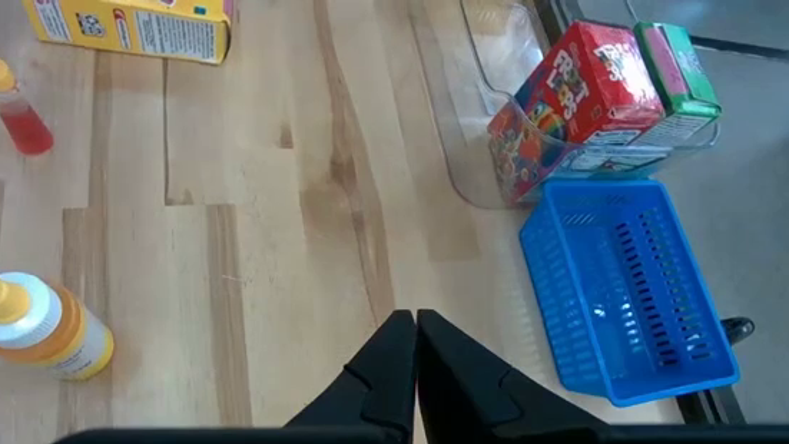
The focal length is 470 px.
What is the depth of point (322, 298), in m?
0.308
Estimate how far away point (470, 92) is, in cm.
41.6
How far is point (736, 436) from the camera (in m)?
0.035
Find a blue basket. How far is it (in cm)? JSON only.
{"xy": [642, 351], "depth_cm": 36.2}
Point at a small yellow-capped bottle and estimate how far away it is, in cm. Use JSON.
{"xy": [36, 327], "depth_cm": 17.6}
